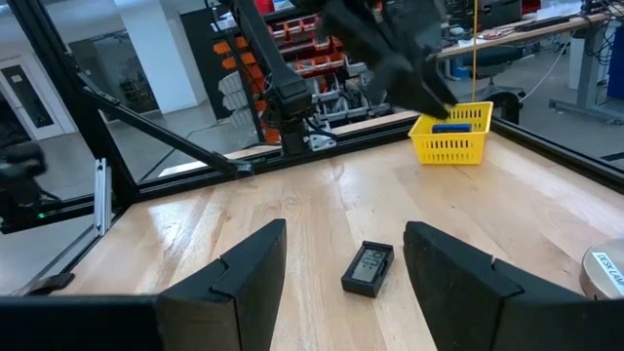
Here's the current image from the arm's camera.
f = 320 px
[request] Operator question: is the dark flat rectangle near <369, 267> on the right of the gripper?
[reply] yes
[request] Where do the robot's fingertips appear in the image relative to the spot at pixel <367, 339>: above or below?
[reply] above
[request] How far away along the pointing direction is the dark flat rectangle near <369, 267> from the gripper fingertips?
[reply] 17.0cm
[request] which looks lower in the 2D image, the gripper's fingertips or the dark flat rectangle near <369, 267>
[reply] the dark flat rectangle near <369, 267>
